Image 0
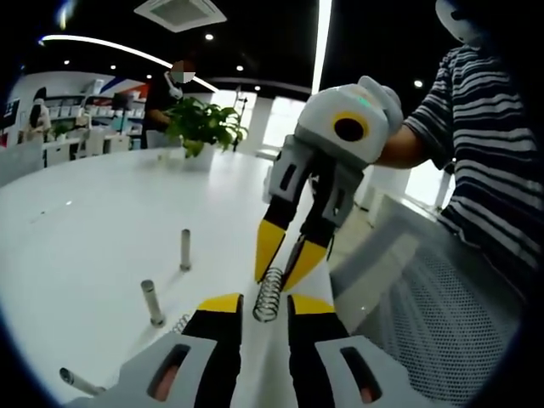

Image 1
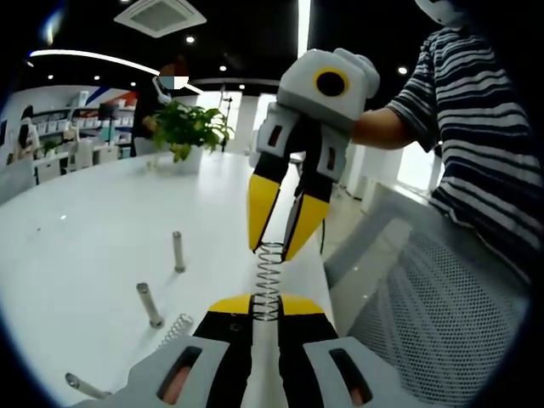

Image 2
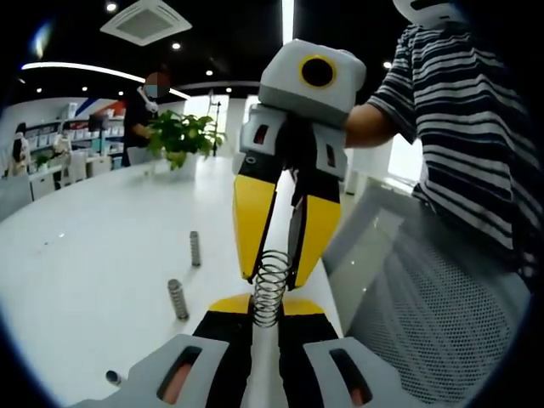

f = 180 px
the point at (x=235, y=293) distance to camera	0.2 m
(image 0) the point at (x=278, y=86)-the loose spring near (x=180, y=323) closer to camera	the loose spring near (x=180, y=323)
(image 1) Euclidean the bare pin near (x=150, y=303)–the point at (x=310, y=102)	0.2 m
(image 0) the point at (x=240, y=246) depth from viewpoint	0.3 m
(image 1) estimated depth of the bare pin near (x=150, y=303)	0.1 m
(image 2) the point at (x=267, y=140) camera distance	0.1 m
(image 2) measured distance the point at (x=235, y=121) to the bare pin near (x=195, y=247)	4.9 m
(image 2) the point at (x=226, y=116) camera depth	4.4 m
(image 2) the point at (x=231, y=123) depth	4.4 m
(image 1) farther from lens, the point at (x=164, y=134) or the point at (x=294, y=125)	the point at (x=164, y=134)
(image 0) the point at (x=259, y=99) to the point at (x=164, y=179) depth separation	3.8 m
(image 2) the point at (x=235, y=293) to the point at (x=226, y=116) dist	5.1 m
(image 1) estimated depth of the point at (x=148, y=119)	1.0 m
